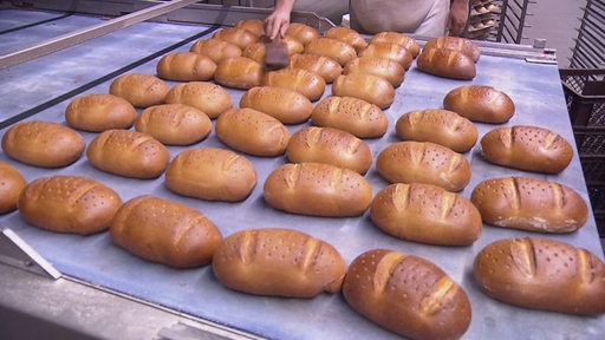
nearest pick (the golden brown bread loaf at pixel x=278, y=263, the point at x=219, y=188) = the golden brown bread loaf at pixel x=278, y=263
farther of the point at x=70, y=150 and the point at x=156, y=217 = the point at x=70, y=150
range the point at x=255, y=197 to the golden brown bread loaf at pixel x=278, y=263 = 0.34 m
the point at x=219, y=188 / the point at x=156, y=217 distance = 0.21 m
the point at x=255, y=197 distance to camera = 1.56 m
